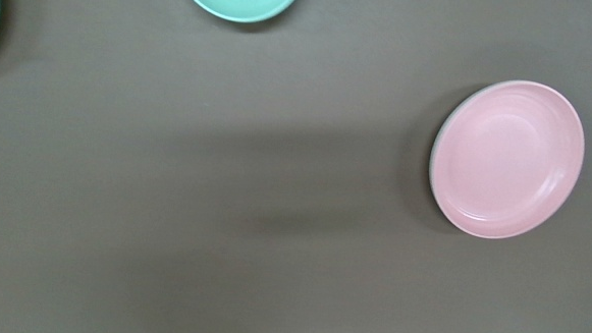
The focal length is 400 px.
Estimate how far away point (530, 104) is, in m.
0.481
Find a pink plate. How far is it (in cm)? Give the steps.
Location: (508, 150)
Opposite edges: (448, 217), (566, 99)
Apparent span = √((566 - 448)² + (217 - 99)²) = 167 px
Actual span ≈ 19.8 cm
Distance from the camera = focal length × actual span / apparent span = 400 × 19.8 / 167 = 47.4 cm
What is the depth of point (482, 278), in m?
0.579
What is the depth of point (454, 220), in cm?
51.7
